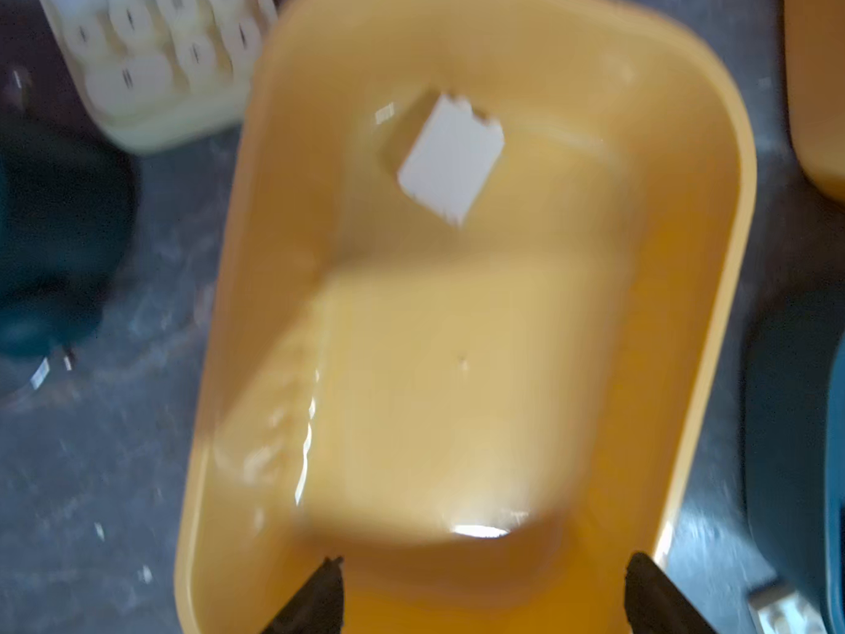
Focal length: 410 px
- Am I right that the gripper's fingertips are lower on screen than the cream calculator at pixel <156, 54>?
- Yep.
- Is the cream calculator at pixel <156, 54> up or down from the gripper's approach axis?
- You'd move up.
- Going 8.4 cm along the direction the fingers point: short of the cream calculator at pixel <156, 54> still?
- Yep
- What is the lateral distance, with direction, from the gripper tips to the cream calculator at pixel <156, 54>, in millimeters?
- Close to 125 mm left.
